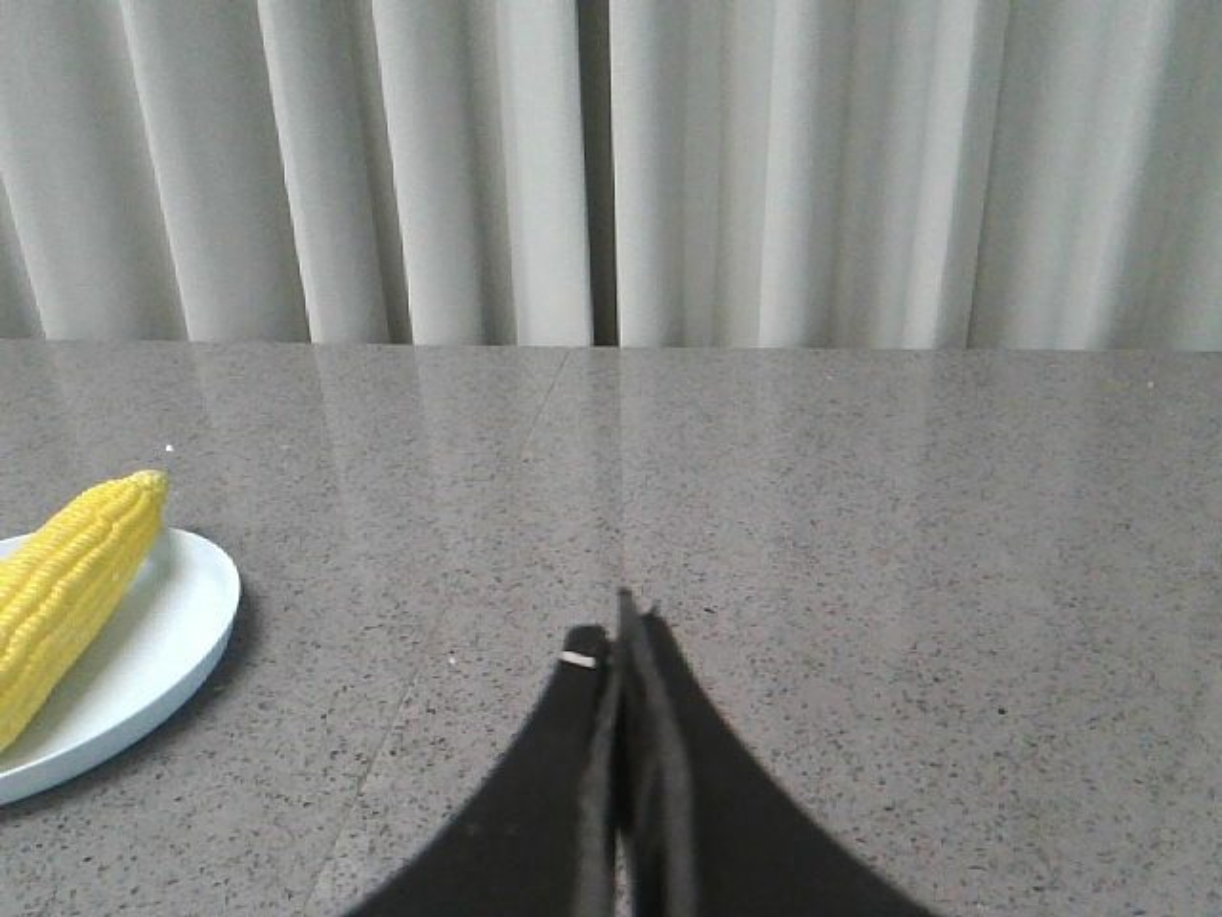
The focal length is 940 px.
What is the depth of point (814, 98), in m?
0.669
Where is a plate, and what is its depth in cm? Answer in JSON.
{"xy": [163, 639], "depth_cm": 42.1}
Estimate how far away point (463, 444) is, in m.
0.607
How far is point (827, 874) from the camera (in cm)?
6.5
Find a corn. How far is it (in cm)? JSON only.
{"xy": [65, 581], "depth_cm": 39.5}
